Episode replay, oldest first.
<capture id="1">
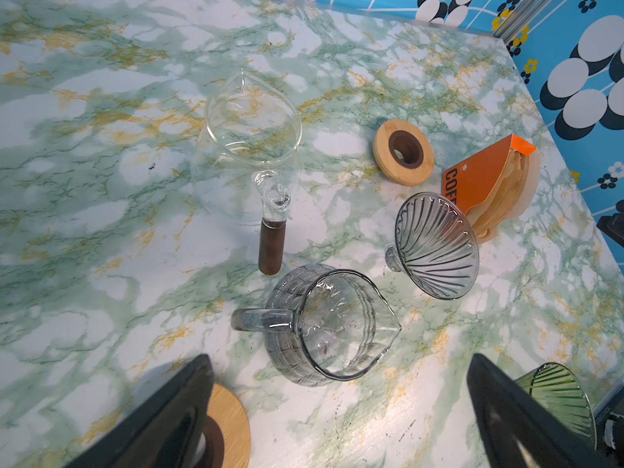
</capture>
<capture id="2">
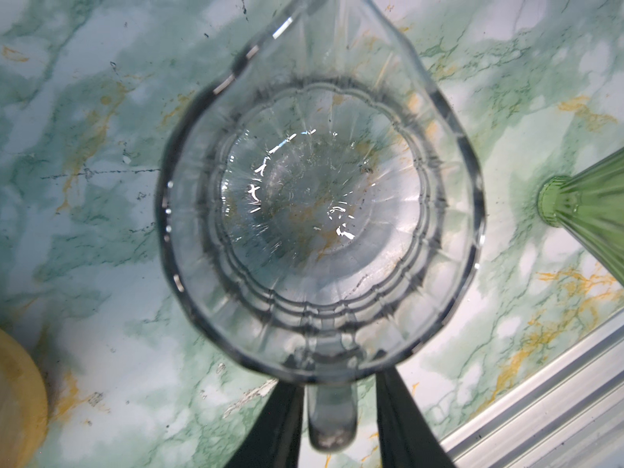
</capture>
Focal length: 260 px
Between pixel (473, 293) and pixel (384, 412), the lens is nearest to pixel (384, 412).
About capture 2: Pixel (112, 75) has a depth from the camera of 145 millimeters.
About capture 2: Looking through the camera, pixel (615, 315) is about 165 millimeters away.
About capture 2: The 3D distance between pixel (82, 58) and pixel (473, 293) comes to 256 millimeters.
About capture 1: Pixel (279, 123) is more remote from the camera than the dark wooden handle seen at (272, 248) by 114 millimeters.
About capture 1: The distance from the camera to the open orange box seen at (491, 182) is 312 millimeters.
